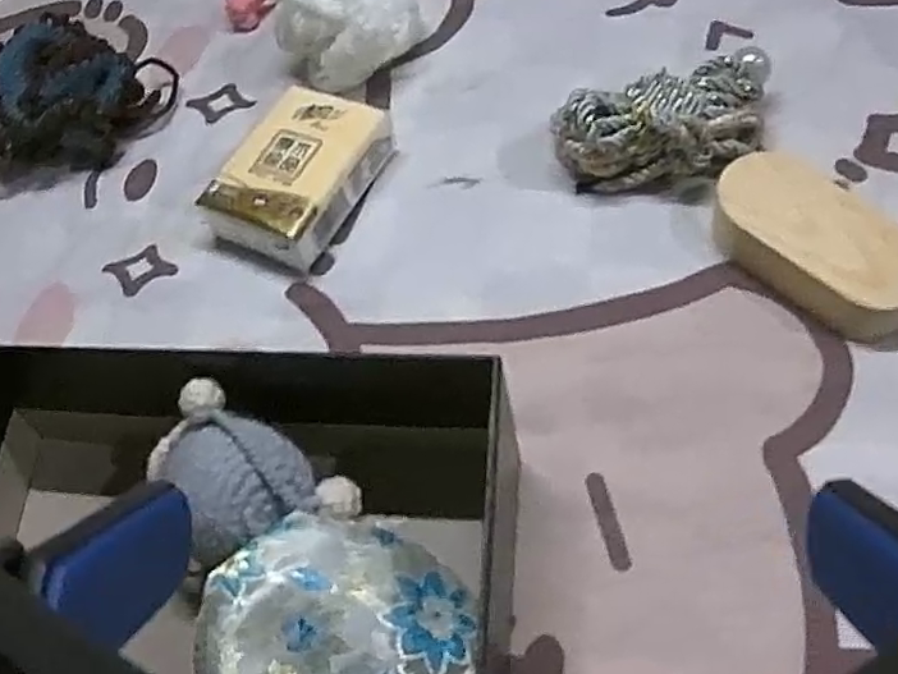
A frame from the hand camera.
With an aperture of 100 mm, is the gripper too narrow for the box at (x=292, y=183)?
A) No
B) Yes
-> A) No
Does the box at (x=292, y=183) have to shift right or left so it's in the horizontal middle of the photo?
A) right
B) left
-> A) right
